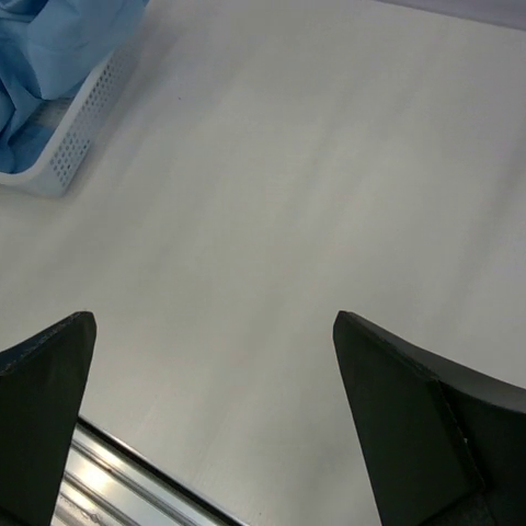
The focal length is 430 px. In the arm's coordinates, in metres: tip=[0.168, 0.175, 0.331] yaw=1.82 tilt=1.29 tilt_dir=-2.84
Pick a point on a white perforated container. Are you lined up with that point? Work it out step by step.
White perforated container: pixel (77, 117)
Where the gripper would land, going straight down: (271, 412)
Error right in the picture ≈ -0.205 m
Error up in the picture ≈ 0.328 m
Picture right, in the arm's axes = (cos(yaw), sin(yaw)) = (cos(1.82), sin(1.82)) = (-0.247, 0.969)
Picture up, in the arm's axes = (-sin(yaw), cos(yaw)) = (-0.969, -0.247)
Move = error right * picture right + error up * picture up = -0.205 * (-0.247, 0.969) + 0.328 * (-0.969, -0.247) = (-0.267, -0.280) m
New position = tip + move = (0.168, 0.175) + (-0.267, -0.280) = (-0.099, -0.105) m
Distance to move = sqrt((-0.267)^2 + (-0.280)^2) = 0.387 m
Lined up (within 0.02 m)? 0.387 >= 0.02, so no
